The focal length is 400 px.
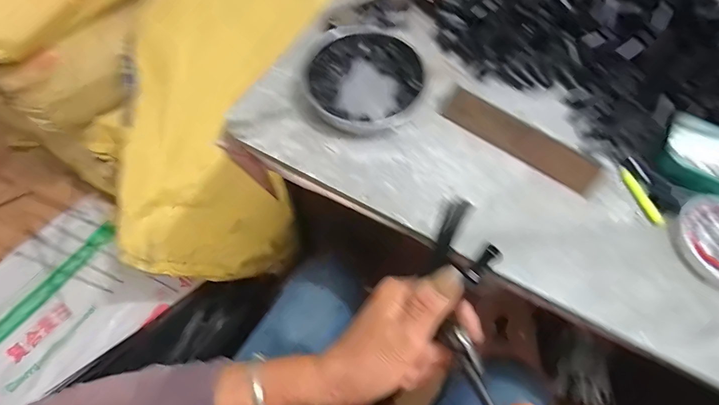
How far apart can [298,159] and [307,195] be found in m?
0.527

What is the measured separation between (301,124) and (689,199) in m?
0.425

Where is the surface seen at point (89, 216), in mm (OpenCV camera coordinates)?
(-857, 44, 1274)

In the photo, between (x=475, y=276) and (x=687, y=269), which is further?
(x=687, y=269)

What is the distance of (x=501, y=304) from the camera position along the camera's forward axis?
1.123 m

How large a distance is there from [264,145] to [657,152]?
434mm

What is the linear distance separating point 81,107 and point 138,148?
0.671ft

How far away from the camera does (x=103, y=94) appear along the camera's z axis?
983mm

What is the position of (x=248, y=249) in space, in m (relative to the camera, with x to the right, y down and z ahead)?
(-0.249, 0.105, 0.895)

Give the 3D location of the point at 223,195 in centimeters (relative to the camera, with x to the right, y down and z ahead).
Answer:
(-30.2, -1.5, 88.7)

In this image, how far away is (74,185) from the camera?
134.4 cm

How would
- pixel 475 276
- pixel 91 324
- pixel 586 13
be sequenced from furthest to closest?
pixel 91 324
pixel 586 13
pixel 475 276

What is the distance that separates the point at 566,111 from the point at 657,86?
10.6 centimetres

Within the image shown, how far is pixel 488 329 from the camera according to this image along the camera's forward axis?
44.09 inches

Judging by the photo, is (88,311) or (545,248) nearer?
(545,248)

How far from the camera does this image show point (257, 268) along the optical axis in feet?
2.955

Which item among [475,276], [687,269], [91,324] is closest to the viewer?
[475,276]

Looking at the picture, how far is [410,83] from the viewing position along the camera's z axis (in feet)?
1.520

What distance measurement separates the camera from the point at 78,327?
113.0 centimetres

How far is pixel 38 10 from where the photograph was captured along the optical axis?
828 millimetres

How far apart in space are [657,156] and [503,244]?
0.205 metres

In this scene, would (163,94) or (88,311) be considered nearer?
(163,94)

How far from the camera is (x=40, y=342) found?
1.126m
